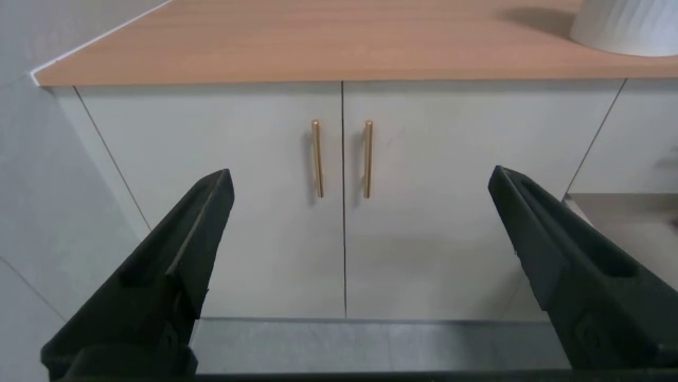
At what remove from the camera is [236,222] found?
713 millimetres

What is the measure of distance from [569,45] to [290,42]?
47.0 cm

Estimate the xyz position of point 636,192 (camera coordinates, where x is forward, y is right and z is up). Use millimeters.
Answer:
(652, 568, 6)

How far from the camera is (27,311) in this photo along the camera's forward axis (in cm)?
49.9

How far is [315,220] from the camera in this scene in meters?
0.709

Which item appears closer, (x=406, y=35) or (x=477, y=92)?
(x=477, y=92)

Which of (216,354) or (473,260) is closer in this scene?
(473,260)

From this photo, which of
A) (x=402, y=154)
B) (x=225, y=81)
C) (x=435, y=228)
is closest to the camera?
(x=225, y=81)

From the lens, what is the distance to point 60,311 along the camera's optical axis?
0.554 meters

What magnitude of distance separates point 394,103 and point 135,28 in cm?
57.2

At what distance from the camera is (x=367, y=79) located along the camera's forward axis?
49.6cm

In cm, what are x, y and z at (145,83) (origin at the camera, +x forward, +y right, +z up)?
(50.7, -28.3, 16.5)

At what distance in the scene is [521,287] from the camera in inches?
33.22

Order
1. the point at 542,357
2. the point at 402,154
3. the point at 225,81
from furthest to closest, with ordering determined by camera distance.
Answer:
the point at 542,357 → the point at 402,154 → the point at 225,81

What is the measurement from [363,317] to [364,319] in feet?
0.393

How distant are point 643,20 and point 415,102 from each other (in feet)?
1.073

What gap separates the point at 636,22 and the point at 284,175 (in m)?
0.576

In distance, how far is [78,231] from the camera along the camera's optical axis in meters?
0.589

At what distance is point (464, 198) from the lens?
0.661 meters

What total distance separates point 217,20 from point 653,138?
0.862 metres

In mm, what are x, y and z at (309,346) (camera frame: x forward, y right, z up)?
(1032, -83, -449)

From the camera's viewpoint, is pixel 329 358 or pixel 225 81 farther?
pixel 329 358

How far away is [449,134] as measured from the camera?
1.863 ft
